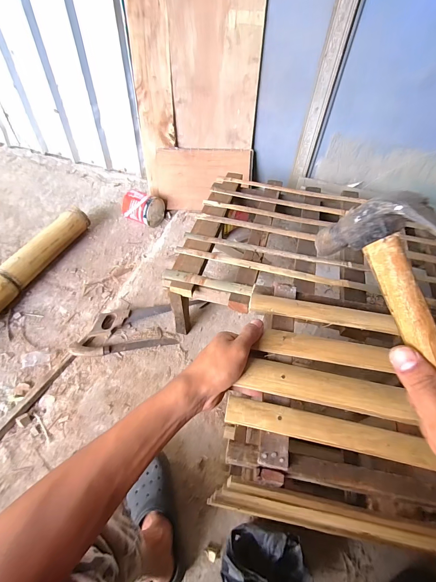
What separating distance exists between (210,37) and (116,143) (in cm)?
85.4

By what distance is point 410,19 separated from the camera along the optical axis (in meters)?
0.905

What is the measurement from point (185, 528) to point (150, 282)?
2.730ft

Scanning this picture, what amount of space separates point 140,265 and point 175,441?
2.493 feet

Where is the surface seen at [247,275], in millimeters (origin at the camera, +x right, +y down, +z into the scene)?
(84, -46, 797)

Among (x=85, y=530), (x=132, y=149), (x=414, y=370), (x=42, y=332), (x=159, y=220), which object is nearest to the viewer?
(x=414, y=370)

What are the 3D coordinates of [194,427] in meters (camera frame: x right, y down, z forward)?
(-0.071, 0.410, 0.838)

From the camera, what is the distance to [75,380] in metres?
0.923

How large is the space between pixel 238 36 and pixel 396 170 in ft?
2.774

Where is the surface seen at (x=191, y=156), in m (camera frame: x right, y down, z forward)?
(-0.132, -0.660, 1.367)

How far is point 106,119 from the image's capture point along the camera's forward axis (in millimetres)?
1603

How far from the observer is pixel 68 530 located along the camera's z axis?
9.36 inches

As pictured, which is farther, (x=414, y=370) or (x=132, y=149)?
(x=132, y=149)

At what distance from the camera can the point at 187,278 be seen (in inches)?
30.93

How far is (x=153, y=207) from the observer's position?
55.37 inches

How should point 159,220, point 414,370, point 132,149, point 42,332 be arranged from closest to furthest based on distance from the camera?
1. point 414,370
2. point 42,332
3. point 159,220
4. point 132,149

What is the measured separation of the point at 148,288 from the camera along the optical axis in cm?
117.6

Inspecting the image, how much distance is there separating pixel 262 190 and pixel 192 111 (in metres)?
0.573

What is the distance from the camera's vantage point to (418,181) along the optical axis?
3.911 feet

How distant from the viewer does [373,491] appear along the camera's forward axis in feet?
0.932

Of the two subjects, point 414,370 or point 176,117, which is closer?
point 414,370

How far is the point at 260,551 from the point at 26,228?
1680mm

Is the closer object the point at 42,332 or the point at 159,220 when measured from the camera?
the point at 42,332
